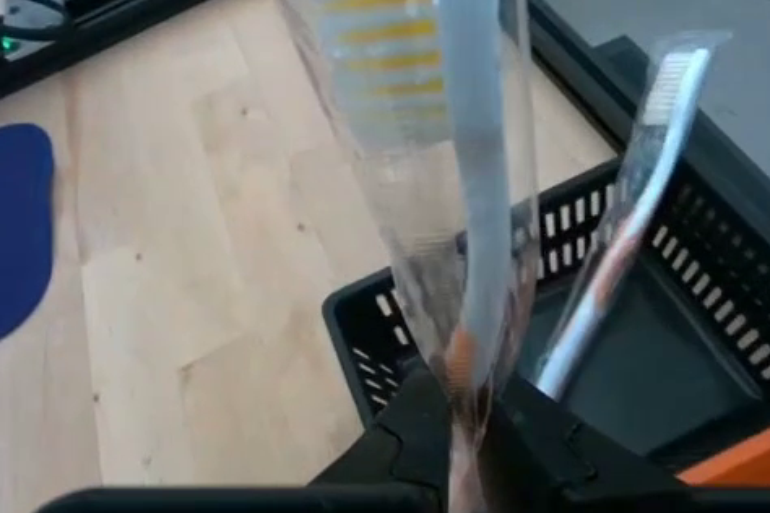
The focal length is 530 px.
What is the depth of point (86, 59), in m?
0.420
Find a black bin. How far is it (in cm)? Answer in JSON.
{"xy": [736, 340], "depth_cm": 20.8}
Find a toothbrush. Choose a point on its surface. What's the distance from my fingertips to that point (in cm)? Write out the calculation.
Where the fingertips would meet: pixel (456, 378), depth ~ 10.9 cm
Toothbrush: pixel (668, 112), depth ~ 19.7 cm
Ahead = object depth - fingertip depth = 19.7 - 10.9 = 8.8 cm
Right of the fingertips ~ 8.9 cm
Down from the fingertips ~ -8.5 cm
Straight-line distance = sqrt(ahead**2 + right**2 + down**2) = sqrt(8.8**2 + 8.9**2 + (-8.5)**2) = 15.1 cm
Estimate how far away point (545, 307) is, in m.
0.241
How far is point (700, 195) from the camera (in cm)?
20.0
